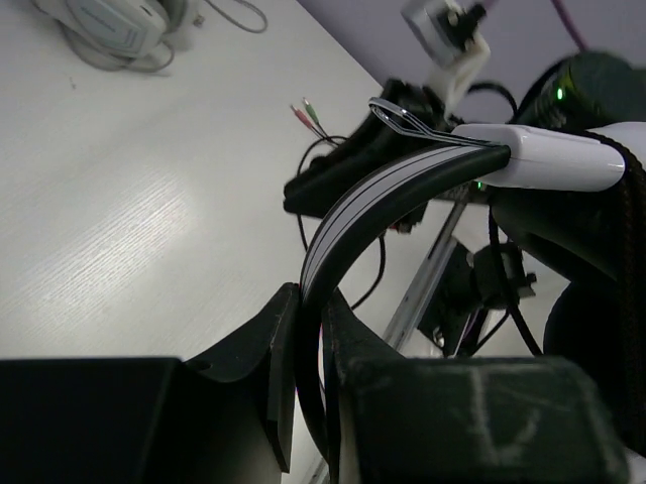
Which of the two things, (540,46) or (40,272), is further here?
(540,46)

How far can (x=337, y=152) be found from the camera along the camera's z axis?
0.301 metres

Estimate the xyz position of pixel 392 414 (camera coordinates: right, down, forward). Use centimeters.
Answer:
(0.5, 1.3, 3.1)

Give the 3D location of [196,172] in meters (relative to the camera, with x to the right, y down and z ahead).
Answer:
(-0.167, -0.096, 0.508)

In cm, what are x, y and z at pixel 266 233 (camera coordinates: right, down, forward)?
(-7.8, -1.9, 52.6)

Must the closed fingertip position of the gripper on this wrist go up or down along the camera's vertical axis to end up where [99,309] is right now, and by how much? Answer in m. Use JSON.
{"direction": "down", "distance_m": 0.046}

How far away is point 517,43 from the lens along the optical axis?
0.624m

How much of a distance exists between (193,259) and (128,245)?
7.1 centimetres

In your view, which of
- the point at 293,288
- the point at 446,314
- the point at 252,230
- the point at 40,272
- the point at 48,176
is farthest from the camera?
the point at 446,314

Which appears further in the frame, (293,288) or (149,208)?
(149,208)

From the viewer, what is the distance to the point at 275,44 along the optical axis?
0.665 meters

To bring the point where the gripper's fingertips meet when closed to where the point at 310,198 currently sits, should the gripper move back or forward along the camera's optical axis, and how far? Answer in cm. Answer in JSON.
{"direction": "forward", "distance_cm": 14.9}

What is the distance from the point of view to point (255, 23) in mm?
660

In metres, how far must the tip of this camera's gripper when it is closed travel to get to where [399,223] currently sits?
0.169

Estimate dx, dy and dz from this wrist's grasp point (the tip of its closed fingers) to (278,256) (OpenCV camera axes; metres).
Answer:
(-0.057, -0.004, 0.372)

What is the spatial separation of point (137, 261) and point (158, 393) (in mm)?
442

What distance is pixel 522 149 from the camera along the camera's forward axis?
108mm

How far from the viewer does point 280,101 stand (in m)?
0.623

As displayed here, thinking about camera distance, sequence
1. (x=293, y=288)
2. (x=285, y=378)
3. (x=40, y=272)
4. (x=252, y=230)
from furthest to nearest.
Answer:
(x=252, y=230) > (x=40, y=272) > (x=293, y=288) > (x=285, y=378)

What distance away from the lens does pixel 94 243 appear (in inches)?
16.47

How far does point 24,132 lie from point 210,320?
287 millimetres

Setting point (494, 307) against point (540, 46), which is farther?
point (540, 46)

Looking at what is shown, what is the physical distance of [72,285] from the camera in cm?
39.4

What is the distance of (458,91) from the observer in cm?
25.8

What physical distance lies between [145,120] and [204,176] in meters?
0.102

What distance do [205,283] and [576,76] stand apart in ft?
1.301

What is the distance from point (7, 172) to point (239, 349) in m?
0.455
